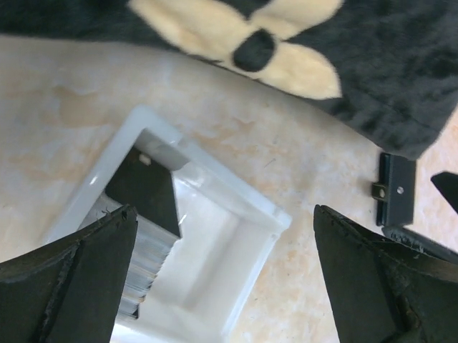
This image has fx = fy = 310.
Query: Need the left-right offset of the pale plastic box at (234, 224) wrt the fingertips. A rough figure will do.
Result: Right by 1 centimetre.
